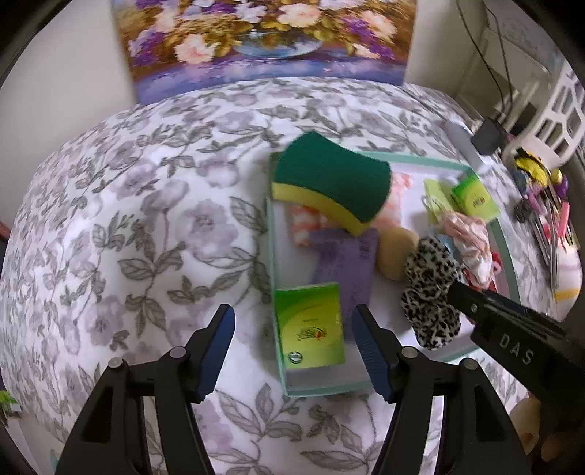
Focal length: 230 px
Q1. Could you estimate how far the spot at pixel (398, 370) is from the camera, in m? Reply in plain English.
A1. The camera is separated from the spot at pixel (398, 370) by 0.068 metres.

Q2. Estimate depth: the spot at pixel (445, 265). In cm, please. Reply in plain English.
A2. Measured from the camera, the spot at pixel (445, 265) is 14.2 centimetres away.

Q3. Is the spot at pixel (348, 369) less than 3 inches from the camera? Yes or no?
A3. no

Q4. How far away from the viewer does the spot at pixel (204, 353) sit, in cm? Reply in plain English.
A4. Measured from the camera, the spot at pixel (204, 353) is 7.5 centimetres away.

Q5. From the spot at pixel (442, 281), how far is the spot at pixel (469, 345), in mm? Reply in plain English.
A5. Straight-line distance, the spot at pixel (442, 281) to the spot at pixel (469, 345): 112 millimetres.

